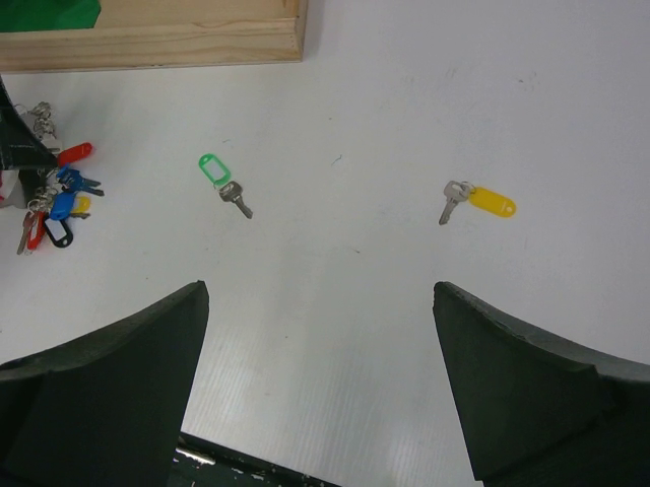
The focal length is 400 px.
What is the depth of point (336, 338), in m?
0.371
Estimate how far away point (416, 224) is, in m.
0.404
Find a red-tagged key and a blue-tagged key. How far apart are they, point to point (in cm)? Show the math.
Red-tagged key: at (77, 152), depth ≈ 47.4 cm
Blue-tagged key: at (64, 202), depth ≈ 44.9 cm
Offset in the image plane ≈ 6.3 cm
Depth offset = 47.4 - 44.9 = 2.5 cm
Straight-line distance = √(offset in the image plane² + depth offset²) = √(6.3² + 2.5²) = 6.8 cm
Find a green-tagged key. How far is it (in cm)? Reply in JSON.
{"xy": [213, 167], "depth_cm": 45.4}
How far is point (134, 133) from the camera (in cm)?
48.6
